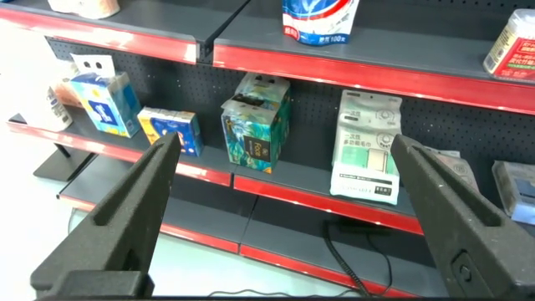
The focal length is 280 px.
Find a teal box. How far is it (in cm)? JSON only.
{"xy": [106, 94], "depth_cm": 75.3}
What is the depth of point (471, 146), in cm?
83.0
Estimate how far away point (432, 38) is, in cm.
51.2
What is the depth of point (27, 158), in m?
1.374
